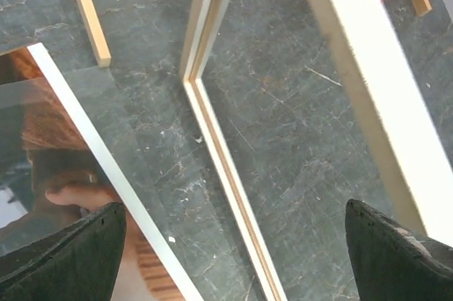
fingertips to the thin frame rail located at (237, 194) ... 12.1 in.
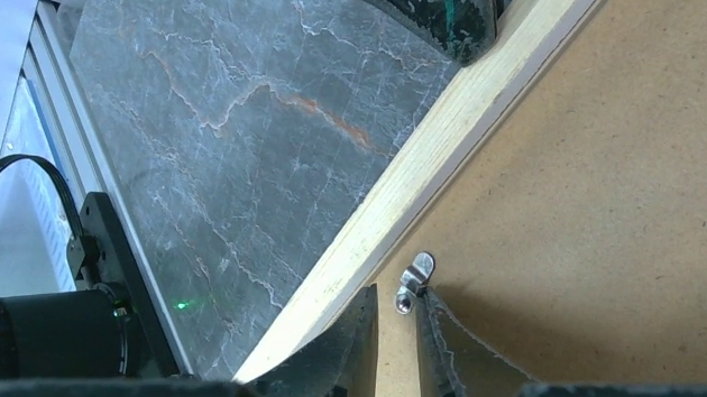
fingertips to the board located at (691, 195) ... 3.3 in.
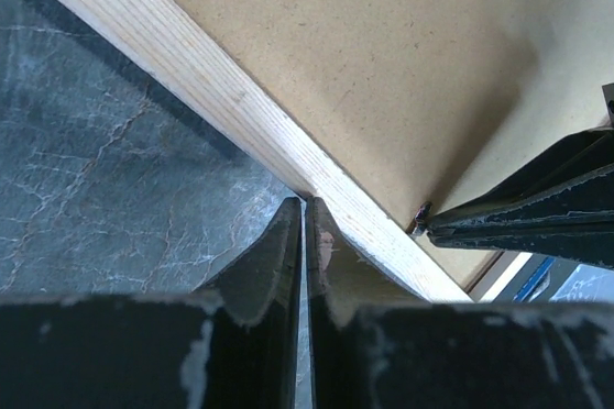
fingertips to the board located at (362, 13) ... 2.4 in.
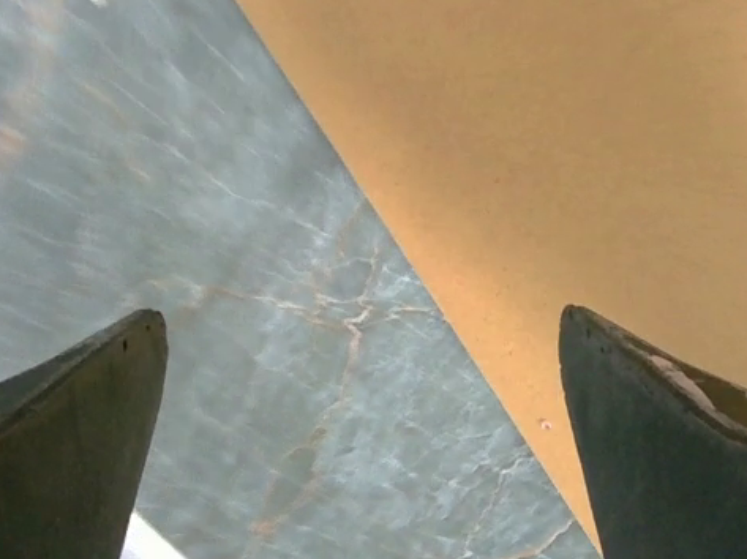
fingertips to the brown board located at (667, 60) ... 5.4 in.
